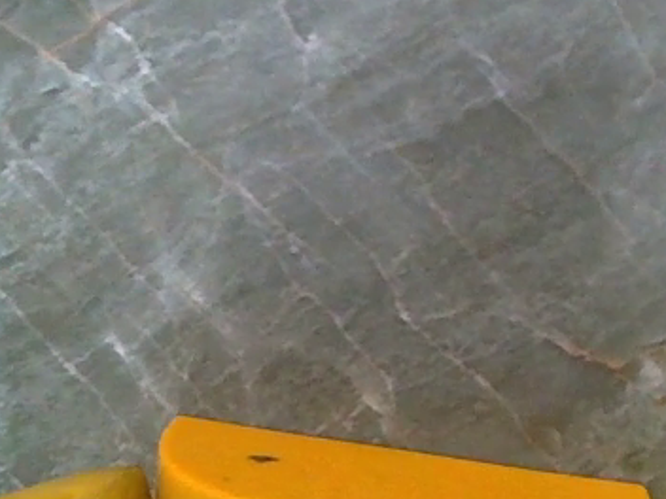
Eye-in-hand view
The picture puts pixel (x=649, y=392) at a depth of 9.0 centimeters.
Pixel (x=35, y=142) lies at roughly 10.2 centimeters from the camera.
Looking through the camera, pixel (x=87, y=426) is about 10.7 centimeters away.
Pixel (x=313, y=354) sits 9.9 centimeters from the camera.
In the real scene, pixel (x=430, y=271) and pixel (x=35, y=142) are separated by 5.5 centimeters, point to point.
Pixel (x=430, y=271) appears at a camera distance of 9.3 centimeters.
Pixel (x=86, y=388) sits 10.7 centimeters from the camera.
